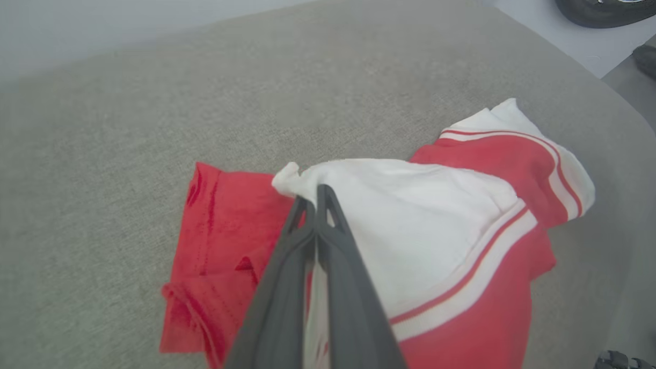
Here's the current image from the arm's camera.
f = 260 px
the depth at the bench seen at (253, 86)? roughly 24.2 cm
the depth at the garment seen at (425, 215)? roughly 14.5 cm
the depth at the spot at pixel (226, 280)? roughly 14.8 cm
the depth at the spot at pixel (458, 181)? roughly 16.3 cm
